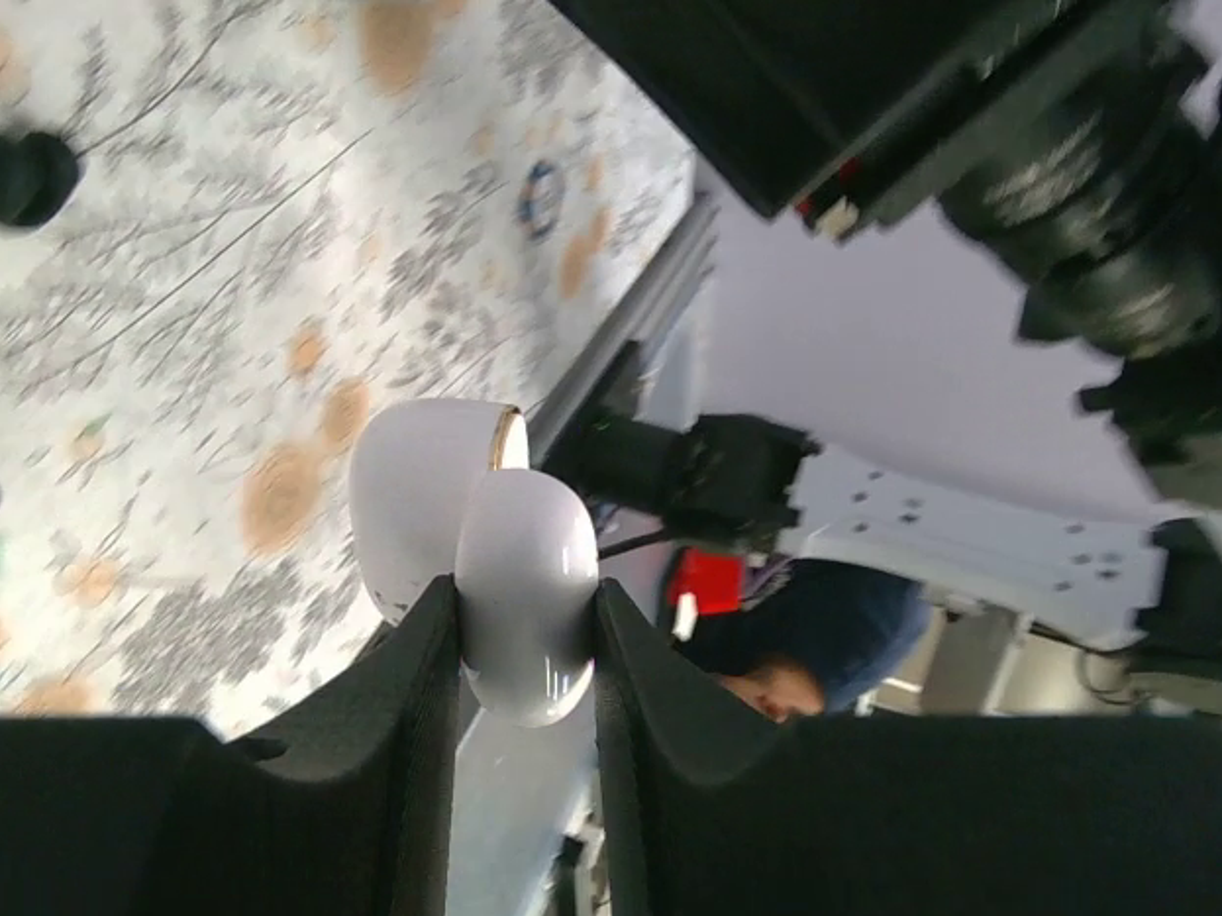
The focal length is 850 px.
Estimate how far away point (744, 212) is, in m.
0.768
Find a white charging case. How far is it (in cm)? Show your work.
Position in the image: (530, 559)
Endpoints: (461, 598), (591, 598)
Span in pixels = 591 - 461 = 130 px
Physical span ~ 2.0 cm
Depth = focal length * physical span / span in pixels = 850 * 2.0 / 130 = 13.1 cm
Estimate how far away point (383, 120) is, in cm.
30.2
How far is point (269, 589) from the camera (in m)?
0.312
